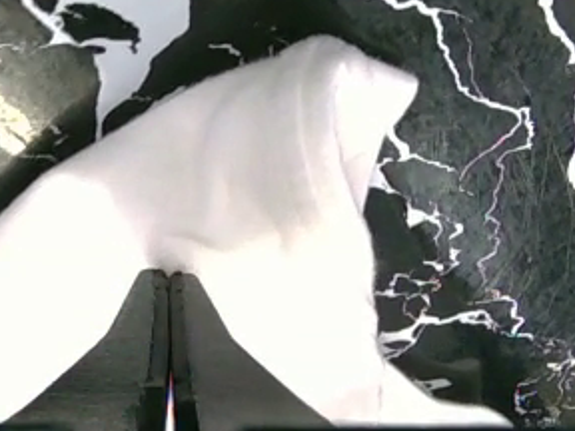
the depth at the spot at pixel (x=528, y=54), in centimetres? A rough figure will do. 17 cm
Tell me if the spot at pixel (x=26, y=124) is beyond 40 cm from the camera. Nope
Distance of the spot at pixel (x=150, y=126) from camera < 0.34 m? Yep
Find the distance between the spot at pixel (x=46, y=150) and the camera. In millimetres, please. 153 mm
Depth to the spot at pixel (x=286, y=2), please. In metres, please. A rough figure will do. 0.14 m
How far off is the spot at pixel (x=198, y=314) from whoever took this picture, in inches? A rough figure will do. 5 in
